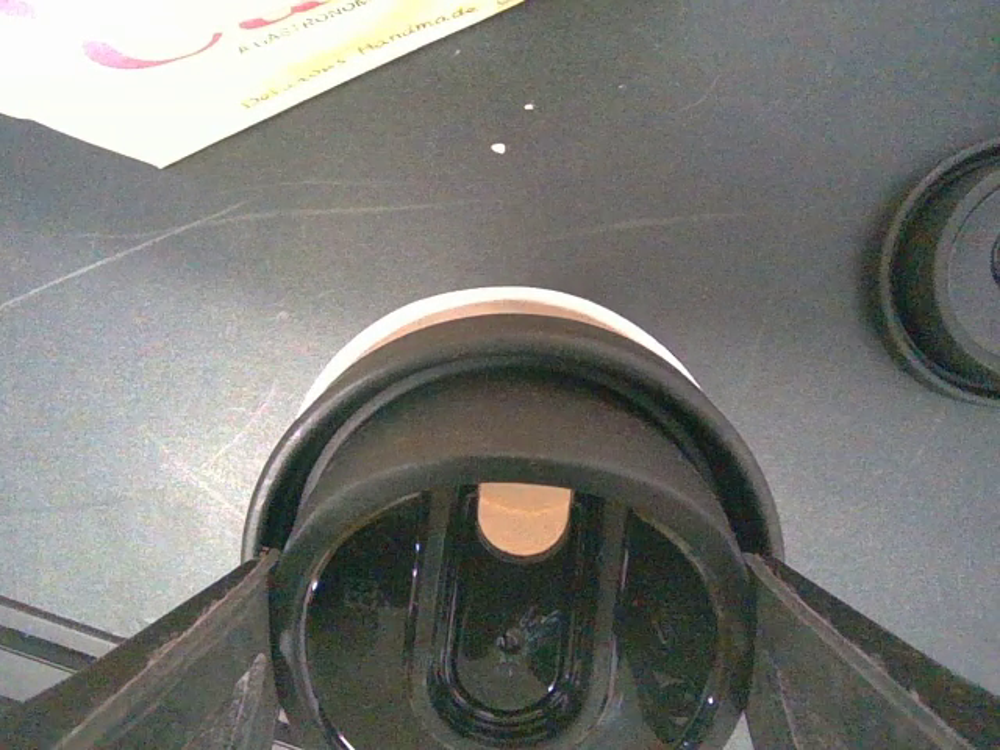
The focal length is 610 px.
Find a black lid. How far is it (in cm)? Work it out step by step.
Position in the image: (939, 277)
Edge pixels: (939, 166), (939, 388)
Size in the image = 388 - 166 = 222 px
Real size ≈ 7.2 cm
Depth = focal length · real size / size in the image = 610 · 7.2 / 222 = 19.8 cm
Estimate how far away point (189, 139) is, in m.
0.213
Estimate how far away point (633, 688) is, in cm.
8.8
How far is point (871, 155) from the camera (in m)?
0.204
